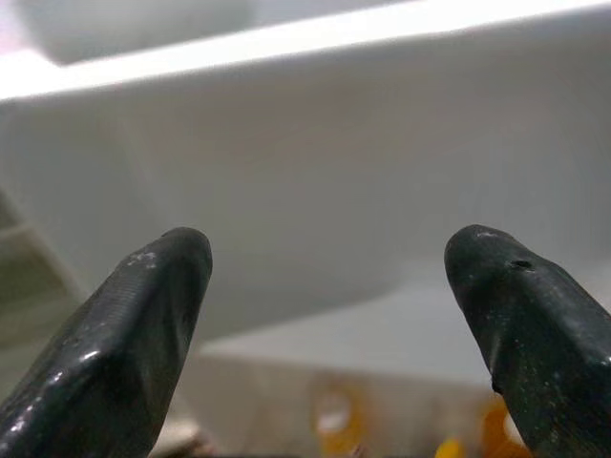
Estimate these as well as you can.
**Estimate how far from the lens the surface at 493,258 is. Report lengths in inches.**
Roughly 3.2 in.

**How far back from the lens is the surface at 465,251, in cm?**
The camera is 9.1 cm from the surface at 465,251.

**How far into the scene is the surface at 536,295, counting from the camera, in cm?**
About 6.7 cm from the camera.

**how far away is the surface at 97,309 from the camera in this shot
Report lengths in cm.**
6.3 cm.

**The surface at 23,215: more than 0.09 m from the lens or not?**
Yes

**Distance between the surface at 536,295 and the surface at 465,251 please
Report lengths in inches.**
~1.0 in

